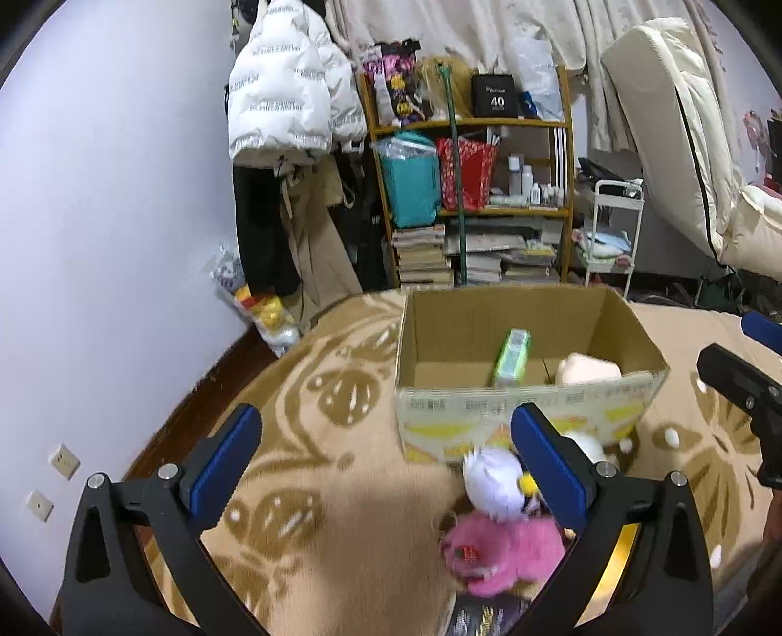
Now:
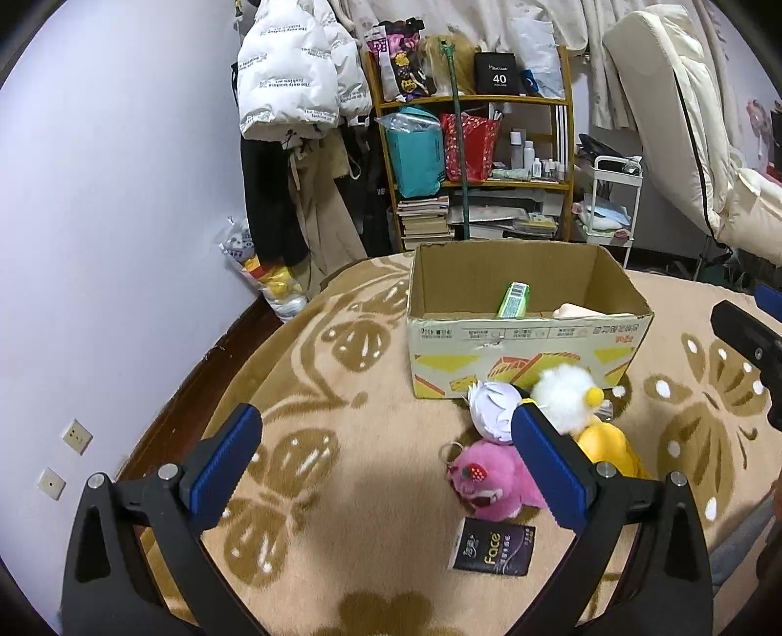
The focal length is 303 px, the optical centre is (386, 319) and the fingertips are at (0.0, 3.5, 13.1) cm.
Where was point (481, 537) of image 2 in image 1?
[473, 613]
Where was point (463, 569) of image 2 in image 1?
out of view
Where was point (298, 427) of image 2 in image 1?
[280, 486]
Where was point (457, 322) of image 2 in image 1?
[452, 392]
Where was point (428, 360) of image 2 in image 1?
[419, 428]
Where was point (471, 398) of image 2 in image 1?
[466, 470]
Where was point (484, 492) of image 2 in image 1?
[478, 570]
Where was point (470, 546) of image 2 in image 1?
[461, 623]
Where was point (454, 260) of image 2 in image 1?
[450, 307]
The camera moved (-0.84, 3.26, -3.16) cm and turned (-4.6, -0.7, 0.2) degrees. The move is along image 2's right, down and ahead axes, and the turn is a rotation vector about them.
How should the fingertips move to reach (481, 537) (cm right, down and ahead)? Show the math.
Same point in image 1: (473, 613)
Lens distortion: too large to triangulate
Depth ~ 17.9 cm
Right of the camera ~ 7.3 cm
Down from the camera ~ 16.8 cm
From the fingertips = (right, down, depth) - fingertips = (7.3, 16.8, 17.9) - (0.0, 3.5, 13.1) = (7.3, 13.3, 4.8) cm
Between the fingers? no
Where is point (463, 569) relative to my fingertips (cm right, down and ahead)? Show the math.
Same point in image 1: out of view, so can't triangulate
Depth ~ 16.2 cm
Right of the camera ~ 5.8 cm
Down from the camera ~ 18.7 cm
From the fingertips = (right, down, depth) - fingertips = (5.8, 18.7, 16.2) - (0.0, 3.5, 13.1) = (5.8, 15.2, 3.1) cm
Between the fingers? no
